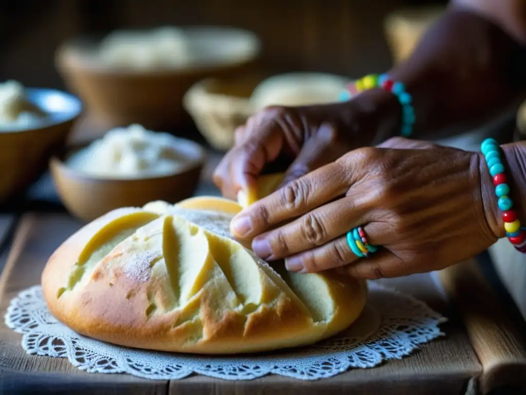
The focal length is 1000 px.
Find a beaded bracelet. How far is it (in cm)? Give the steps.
Position in the image: (389, 88)
Edges: (358, 79), (415, 117)
Size in the image = sqrt((415 - 358)^2 + (117 - 79)^2) = 69 px
Actual size: about 6.0 cm
Distance from the camera = focal length * actual size / size in the image = 1000 * 6.0 / 69 = 87.0 cm
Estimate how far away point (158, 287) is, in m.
0.69
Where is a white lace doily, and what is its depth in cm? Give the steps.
Position in the image: (314, 362)
Edges: (24, 346), (440, 333)
Size in the image = sqrt((440 - 24)^2 + (346 - 333)^2) = 416 px
Actual size: about 28.8 cm
Distance from the camera = focal length * actual size / size in the image = 1000 * 28.8 / 416 = 69.2 cm
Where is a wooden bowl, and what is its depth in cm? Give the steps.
Position in the image: (153, 84)
Edges: (77, 93), (259, 52)
Size in the image = sqrt((259 - 77)^2 + (93 - 52)^2) = 187 px
Actual size: about 21.6 cm
Distance from the camera = focal length * actual size / size in the image = 1000 * 21.6 / 187 = 115.5 cm
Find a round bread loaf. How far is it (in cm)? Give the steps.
Position in the image: (189, 285)
Edges: (47, 264), (359, 311)
Size in the image = sqrt((359 - 47)^2 + (311 - 264)^2) = 316 px
Actual size: about 22.0 cm
Distance from the camera = focal length * actual size / size in the image = 1000 * 22.0 / 316 = 69.6 cm
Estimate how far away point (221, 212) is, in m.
0.76
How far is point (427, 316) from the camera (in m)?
0.74
